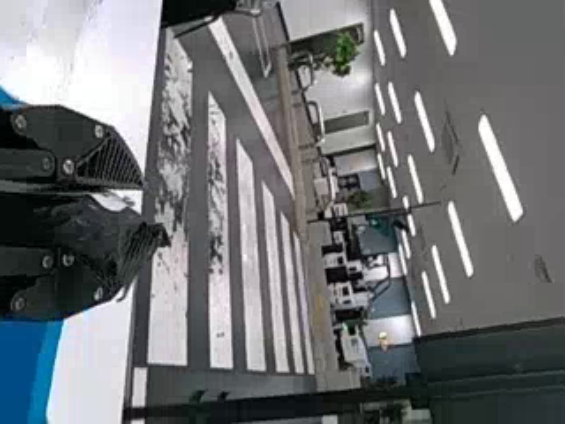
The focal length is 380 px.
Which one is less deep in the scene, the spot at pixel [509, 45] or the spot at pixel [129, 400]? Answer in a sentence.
Of the two, the spot at pixel [509, 45] and the spot at pixel [129, 400], the one nearest the camera is the spot at pixel [129, 400].

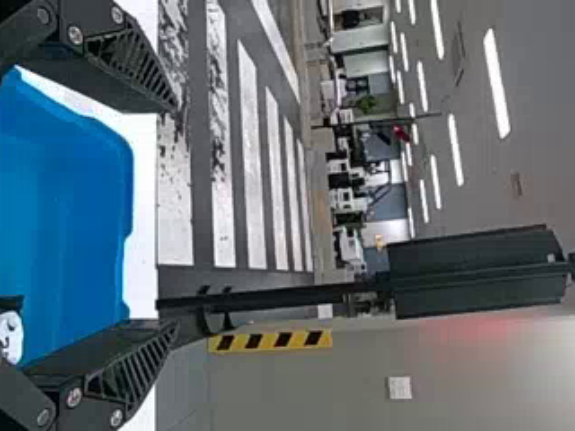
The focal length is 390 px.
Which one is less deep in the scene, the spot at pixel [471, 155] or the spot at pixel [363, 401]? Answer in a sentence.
Of the two, the spot at pixel [471, 155] and the spot at pixel [363, 401], the one nearest the camera is the spot at pixel [363, 401].

